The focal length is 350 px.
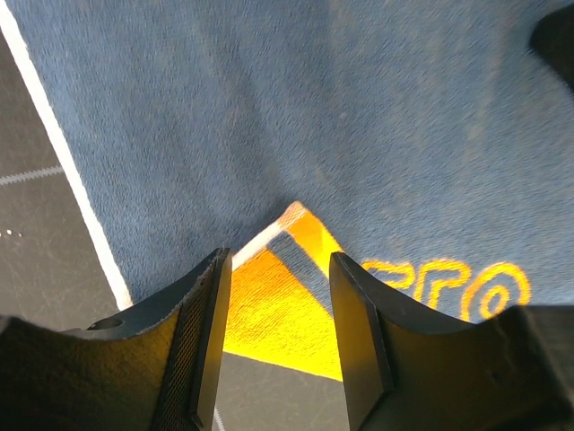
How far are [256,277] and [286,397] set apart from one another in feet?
0.283

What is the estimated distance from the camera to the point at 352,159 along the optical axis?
0.158m

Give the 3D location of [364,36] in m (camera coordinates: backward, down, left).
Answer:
(-0.139, -0.072, -0.030)

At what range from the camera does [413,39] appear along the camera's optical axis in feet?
0.460

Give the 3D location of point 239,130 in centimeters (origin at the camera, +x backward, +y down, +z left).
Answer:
(-15.0, -3.7, 2.0)

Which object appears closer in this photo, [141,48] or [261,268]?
[141,48]

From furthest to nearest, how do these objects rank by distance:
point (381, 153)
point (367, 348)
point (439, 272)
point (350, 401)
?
point (439, 272) → point (381, 153) → point (350, 401) → point (367, 348)

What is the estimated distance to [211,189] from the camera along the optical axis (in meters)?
0.160

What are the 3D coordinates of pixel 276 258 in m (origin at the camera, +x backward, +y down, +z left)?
(-0.174, 0.020, 0.005)

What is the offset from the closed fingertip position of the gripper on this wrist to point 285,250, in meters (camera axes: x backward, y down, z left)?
(-0.024, -0.002, -0.002)

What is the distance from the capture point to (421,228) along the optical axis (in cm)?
17.2

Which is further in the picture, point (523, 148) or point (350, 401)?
point (523, 148)

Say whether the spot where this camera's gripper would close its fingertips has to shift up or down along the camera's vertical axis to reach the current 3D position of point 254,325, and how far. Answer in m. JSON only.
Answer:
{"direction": "down", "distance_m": 0.039}

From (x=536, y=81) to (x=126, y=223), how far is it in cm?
19.2

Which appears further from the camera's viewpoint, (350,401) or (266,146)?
(266,146)

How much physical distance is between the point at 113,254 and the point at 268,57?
0.116 meters

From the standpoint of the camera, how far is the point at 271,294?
0.595 feet

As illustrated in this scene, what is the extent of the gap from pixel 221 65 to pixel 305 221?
0.076 meters

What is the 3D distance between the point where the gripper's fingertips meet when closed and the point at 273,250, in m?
0.023

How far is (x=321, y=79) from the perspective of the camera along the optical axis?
5.68 inches

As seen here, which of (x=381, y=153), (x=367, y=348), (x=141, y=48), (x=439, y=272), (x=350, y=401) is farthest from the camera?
(x=439, y=272)

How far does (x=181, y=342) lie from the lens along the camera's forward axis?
8.0cm

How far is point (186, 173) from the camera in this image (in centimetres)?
15.6

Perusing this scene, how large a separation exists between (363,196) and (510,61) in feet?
0.269

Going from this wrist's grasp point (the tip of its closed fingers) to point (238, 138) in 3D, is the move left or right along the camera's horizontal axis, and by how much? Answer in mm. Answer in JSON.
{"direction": "left", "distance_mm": 18}

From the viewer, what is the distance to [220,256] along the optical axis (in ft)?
0.459

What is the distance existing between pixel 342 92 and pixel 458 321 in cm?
10.5
